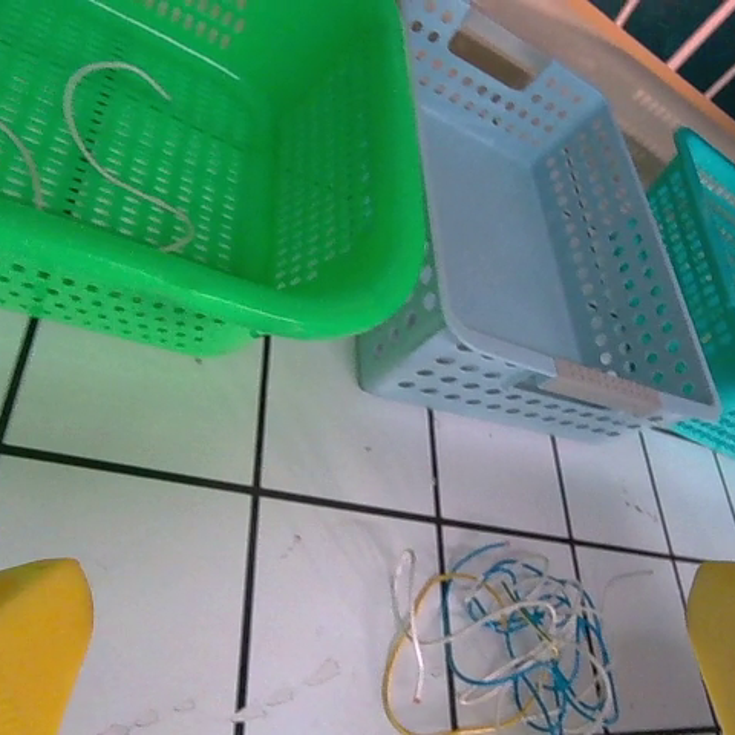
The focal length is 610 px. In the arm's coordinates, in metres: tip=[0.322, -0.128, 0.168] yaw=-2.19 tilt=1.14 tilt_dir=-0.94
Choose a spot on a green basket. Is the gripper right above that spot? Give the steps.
Green basket: at (284, 141)
Where the gripper would land: (121, 681)
Error right in the picture ≈ 0.020 m
Error up in the picture ≈ 0.273 m
Picture right, in the arm's axes = (cos(yaw), sin(yaw)) = (cos(-2.19), sin(-2.19)) = (-0.580, -0.814)
Picture up, in the arm's axes = (-sin(yaw), cos(yaw)) = (0.814, -0.580)
Move = error right × picture right + error up × picture up = 0.020 × (-0.580, -0.814) + 0.273 × (0.814, -0.580) = (0.211, -0.175) m
Target = tip + move = (0.322, -0.128) + (0.211, -0.175) = (0.533, -0.303) m
Distance to move = √(0.211² + (-0.175)²) = 0.274 m
Lined up (within 0.02 m)? 0.274 ≥ 0.02, so no
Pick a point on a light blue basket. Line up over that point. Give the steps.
Light blue basket: at (545, 322)
Where the gripper would land: (121, 681)
Error right in the picture ≈ 0.238 m
Error up in the picture ≈ 0.246 m
Picture right, in the arm's axes = (cos(yaw), sin(yaw)) = (cos(-2.19), sin(-2.19)) = (-0.580, -0.814)
Picture up, in the arm's axes = (-sin(yaw), cos(yaw)) = (0.814, -0.580)
Move = error right × picture right + error up × picture up = 0.238 × (-0.580, -0.814) + 0.246 × (0.814, -0.580) = (0.062, -0.336) m
Target = tip + move = (0.322, -0.128) + (0.062, -0.336) = (0.384, -0.464) m
Distance to move = √(0.062² + (-0.336)²) = 0.342 m
Lined up already (within 0.02 m)? 0.342 ≥ 0.02, so no
